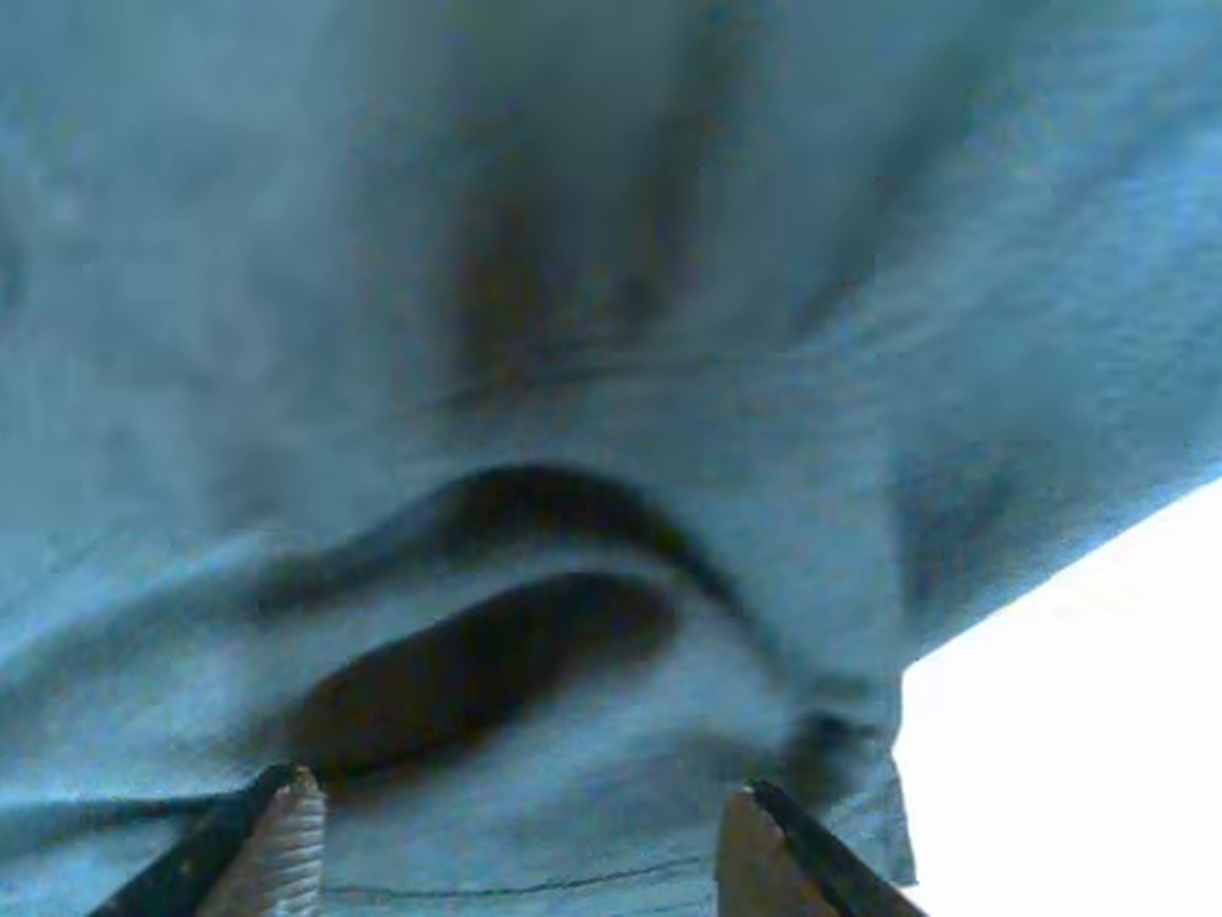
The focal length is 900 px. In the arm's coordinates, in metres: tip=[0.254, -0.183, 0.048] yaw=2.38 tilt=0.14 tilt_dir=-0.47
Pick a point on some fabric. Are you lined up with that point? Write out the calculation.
Fabric: at (416, 395)
Spot straight below the gripper: (559, 593)
Error right in the image ≈ -0.021 m
Error up in the image ≈ 0.028 m
Image right, in the arm's axes = (cos(yaw), sin(yaw)) = (cos(2.38), sin(2.38)) = (-0.724, 0.690)
Image up, in the arm's axes = (-sin(yaw), cos(yaw)) = (-0.690, -0.724)
Move = error right × image right + error up × image up = -0.021 × (-0.724, 0.690) + 0.028 × (-0.690, -0.724) = (-0.004, -0.035) m
Goal = tip + move = (0.254, -0.183) + (-0.004, -0.035) = (0.250, -0.218) m
Length of the move = √((-0.004)² + (-0.035)²) = 0.035 m
Lined up (within 0.02 m)? 0.035 ≥ 0.02, so no
